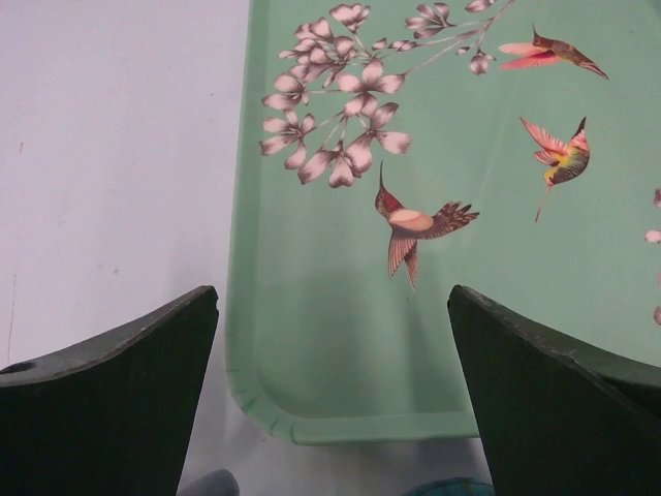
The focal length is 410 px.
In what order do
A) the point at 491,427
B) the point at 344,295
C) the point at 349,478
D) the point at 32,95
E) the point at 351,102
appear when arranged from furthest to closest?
the point at 32,95
the point at 351,102
the point at 344,295
the point at 349,478
the point at 491,427

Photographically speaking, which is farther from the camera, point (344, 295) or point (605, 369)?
point (344, 295)

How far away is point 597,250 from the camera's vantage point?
0.21m

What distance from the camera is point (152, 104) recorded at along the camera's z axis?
0.31 metres

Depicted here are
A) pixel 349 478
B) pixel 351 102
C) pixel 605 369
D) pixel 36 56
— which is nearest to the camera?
pixel 605 369

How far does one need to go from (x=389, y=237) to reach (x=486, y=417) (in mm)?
129

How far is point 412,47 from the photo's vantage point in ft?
0.97

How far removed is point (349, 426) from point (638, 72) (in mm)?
285

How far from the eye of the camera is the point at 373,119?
270 mm

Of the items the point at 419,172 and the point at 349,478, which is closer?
the point at 349,478

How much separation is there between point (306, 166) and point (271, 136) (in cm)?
3.8

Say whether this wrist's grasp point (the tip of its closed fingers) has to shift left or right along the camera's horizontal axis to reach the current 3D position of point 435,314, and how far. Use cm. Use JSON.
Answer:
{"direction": "right", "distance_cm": 5.3}

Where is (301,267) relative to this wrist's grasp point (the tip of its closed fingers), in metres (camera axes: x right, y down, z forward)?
(-0.018, -0.008, 0.080)

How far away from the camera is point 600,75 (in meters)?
0.26

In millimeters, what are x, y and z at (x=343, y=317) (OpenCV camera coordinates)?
(4, 35, 214)

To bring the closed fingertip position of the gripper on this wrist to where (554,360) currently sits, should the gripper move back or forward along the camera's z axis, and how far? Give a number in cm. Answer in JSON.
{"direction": "back", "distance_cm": 6.9}

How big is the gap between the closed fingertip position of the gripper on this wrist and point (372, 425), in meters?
0.08

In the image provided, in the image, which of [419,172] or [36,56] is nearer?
[419,172]

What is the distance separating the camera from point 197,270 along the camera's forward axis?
0.24 m

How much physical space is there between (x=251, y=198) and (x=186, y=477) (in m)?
0.16

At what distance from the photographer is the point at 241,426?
198 millimetres

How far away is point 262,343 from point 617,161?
22.9 centimetres

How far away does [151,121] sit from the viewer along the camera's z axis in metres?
0.30

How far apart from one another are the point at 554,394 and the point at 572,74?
26.4 cm

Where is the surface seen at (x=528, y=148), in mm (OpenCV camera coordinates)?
(118, -63, 246)

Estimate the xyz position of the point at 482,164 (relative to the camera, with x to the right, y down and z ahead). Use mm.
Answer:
(90, -52, 245)

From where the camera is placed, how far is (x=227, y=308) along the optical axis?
226 mm
